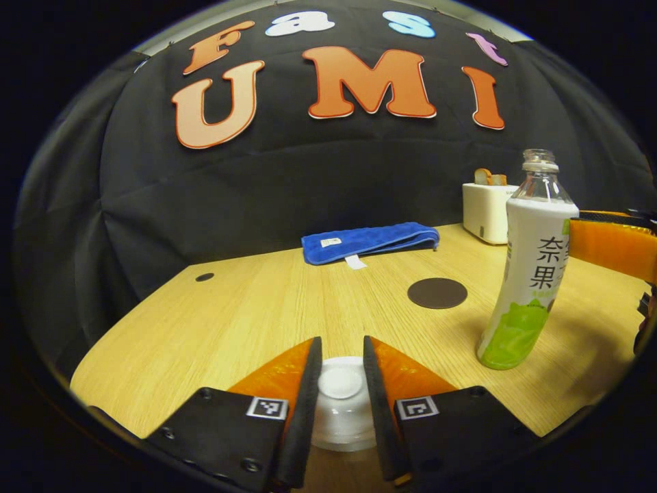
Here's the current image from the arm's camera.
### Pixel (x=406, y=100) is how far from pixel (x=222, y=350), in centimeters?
76 cm.

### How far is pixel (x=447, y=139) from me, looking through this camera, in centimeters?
51 cm.

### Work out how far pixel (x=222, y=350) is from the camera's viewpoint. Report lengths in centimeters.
24 cm.

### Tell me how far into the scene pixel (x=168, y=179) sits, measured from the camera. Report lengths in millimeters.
510 mm.

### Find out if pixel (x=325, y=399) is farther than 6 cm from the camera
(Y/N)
Y.

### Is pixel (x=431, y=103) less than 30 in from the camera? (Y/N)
Y.

